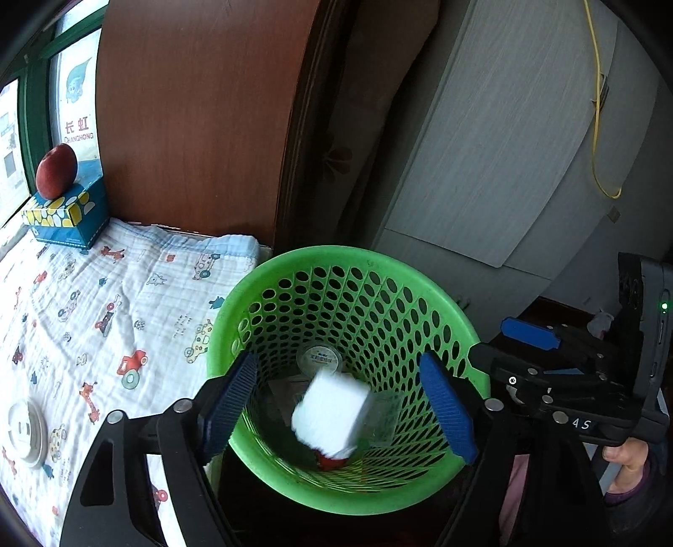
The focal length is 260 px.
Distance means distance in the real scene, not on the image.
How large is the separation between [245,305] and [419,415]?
0.249 metres

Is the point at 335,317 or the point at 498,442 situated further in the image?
the point at 335,317

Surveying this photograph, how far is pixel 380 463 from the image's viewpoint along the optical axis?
261 millimetres

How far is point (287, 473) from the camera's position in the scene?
140 mm

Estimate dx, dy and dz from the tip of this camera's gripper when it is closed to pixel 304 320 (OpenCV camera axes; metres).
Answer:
(-0.043, 0.012, 0.220)

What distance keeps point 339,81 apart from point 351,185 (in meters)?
0.268

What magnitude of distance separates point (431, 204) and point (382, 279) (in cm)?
30.5

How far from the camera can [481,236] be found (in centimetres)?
56.2

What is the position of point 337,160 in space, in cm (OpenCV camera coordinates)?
(0.4, -29.1, 54.8)

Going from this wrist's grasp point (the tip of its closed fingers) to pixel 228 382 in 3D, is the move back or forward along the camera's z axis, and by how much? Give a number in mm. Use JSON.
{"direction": "back", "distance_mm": 46}

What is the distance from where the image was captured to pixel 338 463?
303mm

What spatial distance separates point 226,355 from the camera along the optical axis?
0.616ft

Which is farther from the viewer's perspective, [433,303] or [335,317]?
[335,317]

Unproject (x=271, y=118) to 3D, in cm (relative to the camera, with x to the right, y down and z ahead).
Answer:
(-6.6, -17.3, 22.0)

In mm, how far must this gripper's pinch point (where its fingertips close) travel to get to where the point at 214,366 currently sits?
102

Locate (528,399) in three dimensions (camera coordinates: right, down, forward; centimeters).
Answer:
(10.5, 6.2, 10.2)

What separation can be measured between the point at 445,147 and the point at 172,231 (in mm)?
505

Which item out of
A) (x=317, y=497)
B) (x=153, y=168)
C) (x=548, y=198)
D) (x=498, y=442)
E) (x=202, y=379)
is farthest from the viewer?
(x=548, y=198)

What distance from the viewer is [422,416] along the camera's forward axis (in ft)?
0.937

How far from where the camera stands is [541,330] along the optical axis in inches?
6.73

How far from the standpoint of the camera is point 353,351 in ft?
1.370

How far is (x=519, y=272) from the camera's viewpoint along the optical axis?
25.78 inches

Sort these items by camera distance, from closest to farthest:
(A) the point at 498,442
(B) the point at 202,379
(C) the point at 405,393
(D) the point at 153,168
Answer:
1. (A) the point at 498,442
2. (B) the point at 202,379
3. (D) the point at 153,168
4. (C) the point at 405,393

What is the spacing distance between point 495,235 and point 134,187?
74.8 cm

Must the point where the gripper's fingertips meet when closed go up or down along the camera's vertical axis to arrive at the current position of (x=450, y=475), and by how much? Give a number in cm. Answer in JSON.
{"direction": "down", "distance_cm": 11.5}

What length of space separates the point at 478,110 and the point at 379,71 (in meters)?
0.212

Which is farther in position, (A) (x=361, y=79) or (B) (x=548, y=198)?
(B) (x=548, y=198)
